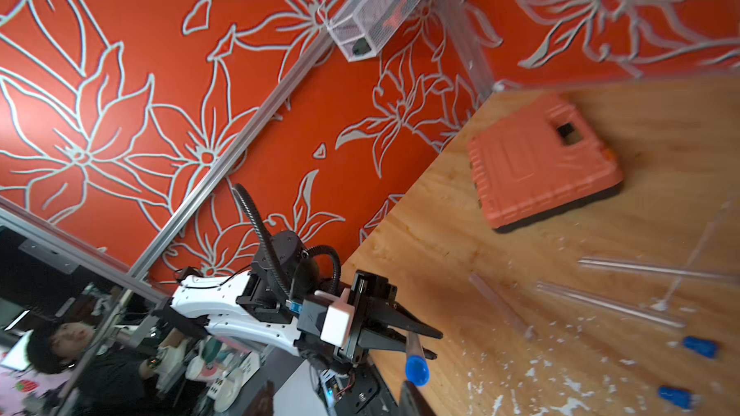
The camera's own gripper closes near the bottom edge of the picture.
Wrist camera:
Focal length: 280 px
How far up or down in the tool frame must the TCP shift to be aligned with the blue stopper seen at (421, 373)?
In gripper coordinates, the vertical correction needed to align with the blue stopper seen at (421, 373) is 71 mm down.
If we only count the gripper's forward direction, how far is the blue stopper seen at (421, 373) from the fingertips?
About 67 mm along the axis.
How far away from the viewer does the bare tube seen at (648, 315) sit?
The bare tube seen at (648, 315) sits about 332 mm away.
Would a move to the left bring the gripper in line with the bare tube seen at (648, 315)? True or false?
False
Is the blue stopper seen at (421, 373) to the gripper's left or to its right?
I'd say right.
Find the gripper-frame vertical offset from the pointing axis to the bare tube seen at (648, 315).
The up/down offset of the bare tube seen at (648, 315) from the tool axis, in the gripper frame, is 136 mm down.
